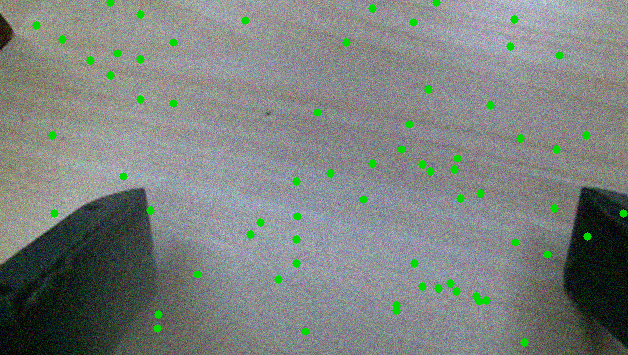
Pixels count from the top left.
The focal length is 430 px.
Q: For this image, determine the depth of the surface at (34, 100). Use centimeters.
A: Around 12.0 cm
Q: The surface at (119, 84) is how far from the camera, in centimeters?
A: Around 12.2 cm
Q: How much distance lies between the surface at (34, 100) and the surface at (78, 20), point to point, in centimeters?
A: Around 3.2 cm
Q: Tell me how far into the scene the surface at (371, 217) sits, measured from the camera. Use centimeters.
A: Around 10.3 cm
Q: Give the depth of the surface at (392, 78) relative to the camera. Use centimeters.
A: Around 12.2 cm
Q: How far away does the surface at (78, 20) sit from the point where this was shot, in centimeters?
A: Around 13.4 cm
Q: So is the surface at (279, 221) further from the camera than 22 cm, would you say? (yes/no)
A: No
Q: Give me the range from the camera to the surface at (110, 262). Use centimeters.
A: Around 7.2 cm
